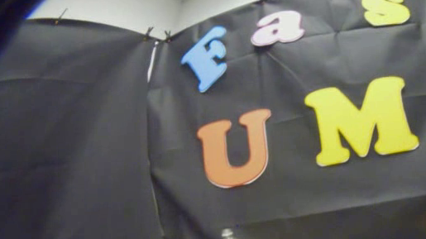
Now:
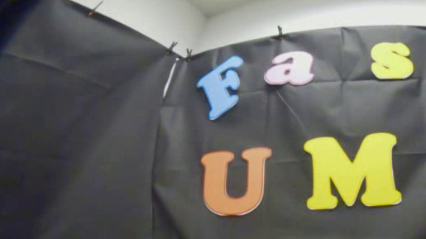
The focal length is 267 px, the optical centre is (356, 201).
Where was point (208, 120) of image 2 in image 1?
[199, 93]
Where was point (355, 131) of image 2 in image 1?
[357, 78]
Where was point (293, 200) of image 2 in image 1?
[301, 159]
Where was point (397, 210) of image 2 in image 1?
[415, 155]
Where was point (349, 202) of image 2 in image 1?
[362, 152]
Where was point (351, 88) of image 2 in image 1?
[346, 37]
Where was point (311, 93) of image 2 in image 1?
[304, 48]
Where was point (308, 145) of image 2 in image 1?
[309, 99]
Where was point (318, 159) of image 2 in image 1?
[321, 111]
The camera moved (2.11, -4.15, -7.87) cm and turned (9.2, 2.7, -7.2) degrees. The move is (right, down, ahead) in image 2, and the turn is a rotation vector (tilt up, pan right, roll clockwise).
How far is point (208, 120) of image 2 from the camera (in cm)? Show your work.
Same point in image 1: (199, 93)
Lens distortion: too large to triangulate
Depth ≈ 99.9 cm
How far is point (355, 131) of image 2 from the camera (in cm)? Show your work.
Same point in image 1: (357, 78)
Lens distortion: too large to triangulate
Depth ≈ 99.4 cm
